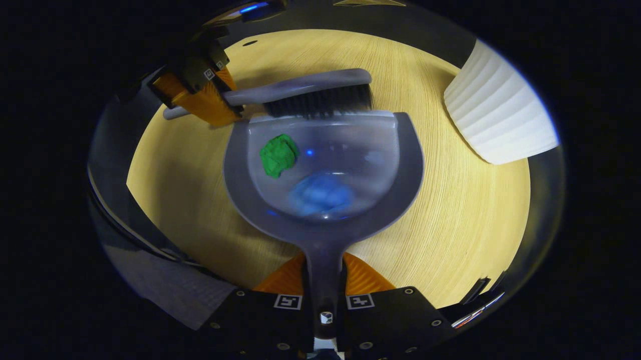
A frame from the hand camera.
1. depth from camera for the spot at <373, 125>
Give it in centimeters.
The spot at <373, 125> lies at roughly 15.3 cm from the camera.
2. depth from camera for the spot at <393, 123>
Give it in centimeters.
The spot at <393, 123> lies at roughly 15.0 cm from the camera.
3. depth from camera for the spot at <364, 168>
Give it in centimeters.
The spot at <364, 168> lies at roughly 15.5 cm from the camera.
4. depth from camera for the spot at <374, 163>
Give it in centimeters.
The spot at <374, 163> lies at roughly 15.4 cm from the camera.
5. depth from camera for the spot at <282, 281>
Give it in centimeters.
The spot at <282, 281> lies at roughly 8.3 cm from the camera.
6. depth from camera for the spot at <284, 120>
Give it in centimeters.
The spot at <284, 120> lies at roughly 15.9 cm from the camera.
